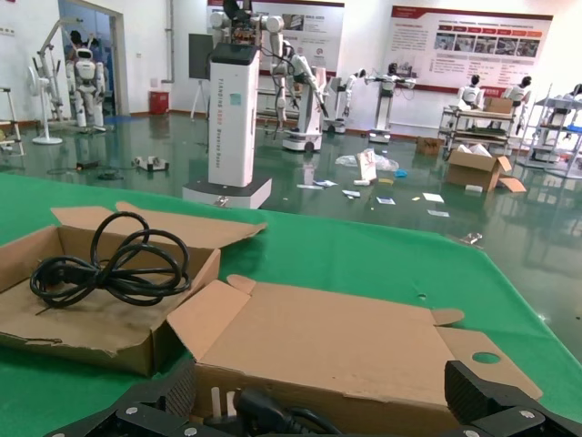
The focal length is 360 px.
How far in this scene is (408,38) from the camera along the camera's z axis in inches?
251.33

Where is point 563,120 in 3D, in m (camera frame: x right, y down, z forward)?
(4.306, -1.592, 5.607)

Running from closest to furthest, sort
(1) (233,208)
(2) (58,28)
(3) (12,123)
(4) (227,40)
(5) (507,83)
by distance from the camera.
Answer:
(1) (233,208) → (4) (227,40) → (3) (12,123) → (2) (58,28) → (5) (507,83)

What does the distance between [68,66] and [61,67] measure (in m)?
0.09

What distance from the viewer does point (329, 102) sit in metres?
7.01

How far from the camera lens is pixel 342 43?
6673 mm

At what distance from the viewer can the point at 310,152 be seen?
220.80 inches

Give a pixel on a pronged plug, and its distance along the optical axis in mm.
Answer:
[251, 410], 253 mm

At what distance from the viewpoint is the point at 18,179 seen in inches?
32.97

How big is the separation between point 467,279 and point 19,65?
5911 millimetres

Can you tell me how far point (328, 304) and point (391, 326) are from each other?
0.08 meters

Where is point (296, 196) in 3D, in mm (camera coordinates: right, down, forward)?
(30, -244, 3578)

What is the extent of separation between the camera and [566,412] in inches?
13.22

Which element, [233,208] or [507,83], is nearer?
[233,208]

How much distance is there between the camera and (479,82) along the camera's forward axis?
248.07 inches

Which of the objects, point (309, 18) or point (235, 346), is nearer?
point (235, 346)

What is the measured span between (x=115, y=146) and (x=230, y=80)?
310.2 centimetres

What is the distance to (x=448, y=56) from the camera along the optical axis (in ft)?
20.70
